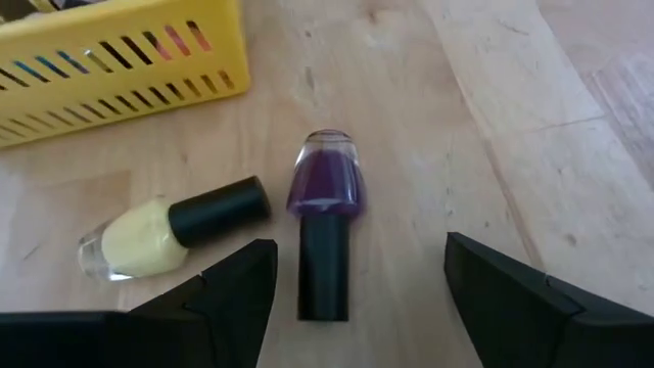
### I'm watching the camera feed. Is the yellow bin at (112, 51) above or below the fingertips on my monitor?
Above.

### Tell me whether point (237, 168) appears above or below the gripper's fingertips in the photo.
Above.

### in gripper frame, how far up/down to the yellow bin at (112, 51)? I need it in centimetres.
Up by 6 cm.

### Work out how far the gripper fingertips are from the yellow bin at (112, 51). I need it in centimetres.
Around 10 cm.

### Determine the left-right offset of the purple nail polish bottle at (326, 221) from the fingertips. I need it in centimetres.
Left by 1 cm.

